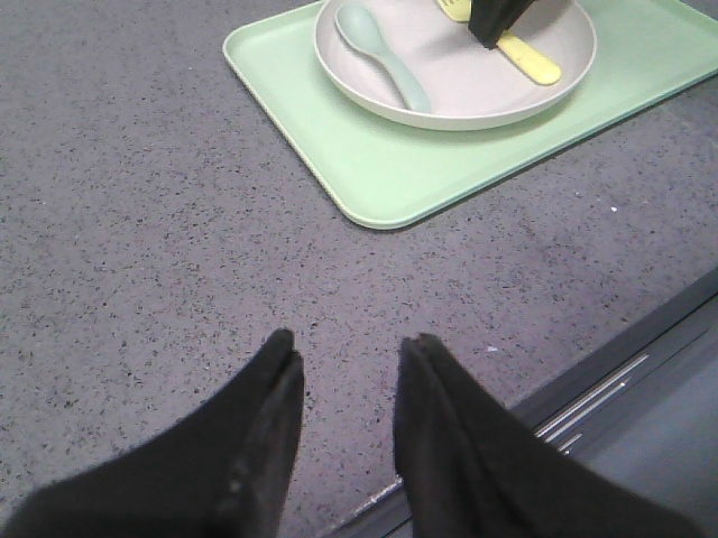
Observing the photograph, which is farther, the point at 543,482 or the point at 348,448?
the point at 348,448

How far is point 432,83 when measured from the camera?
0.442 m

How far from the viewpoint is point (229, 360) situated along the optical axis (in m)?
0.307

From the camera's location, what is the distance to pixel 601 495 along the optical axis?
66 millimetres

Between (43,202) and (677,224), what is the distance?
1.394ft

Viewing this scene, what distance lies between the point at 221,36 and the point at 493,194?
29.8cm

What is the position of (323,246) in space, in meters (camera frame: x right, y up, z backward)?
(-0.023, -0.001, -0.354)

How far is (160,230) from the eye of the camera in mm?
367

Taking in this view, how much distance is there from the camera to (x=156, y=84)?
0.465m

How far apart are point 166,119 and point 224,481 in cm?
41.7

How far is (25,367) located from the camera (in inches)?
12.20

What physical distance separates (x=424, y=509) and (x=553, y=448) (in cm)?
3.3

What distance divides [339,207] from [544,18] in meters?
0.263

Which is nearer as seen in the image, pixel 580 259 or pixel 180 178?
pixel 580 259

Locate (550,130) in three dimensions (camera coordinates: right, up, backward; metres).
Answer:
(0.140, 0.084, -0.408)

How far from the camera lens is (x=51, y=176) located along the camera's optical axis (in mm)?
403

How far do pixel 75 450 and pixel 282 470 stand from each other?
0.764 feet

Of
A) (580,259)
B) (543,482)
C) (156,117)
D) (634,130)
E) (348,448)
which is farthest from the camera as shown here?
(156,117)

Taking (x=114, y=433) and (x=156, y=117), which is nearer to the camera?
(x=114, y=433)

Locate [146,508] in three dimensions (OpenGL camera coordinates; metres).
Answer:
(-0.023, -0.028, -0.059)

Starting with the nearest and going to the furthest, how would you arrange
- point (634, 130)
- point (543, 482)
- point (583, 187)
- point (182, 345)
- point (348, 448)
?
point (543, 482) → point (348, 448) → point (182, 345) → point (583, 187) → point (634, 130)

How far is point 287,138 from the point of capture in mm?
400

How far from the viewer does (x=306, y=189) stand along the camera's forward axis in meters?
0.384
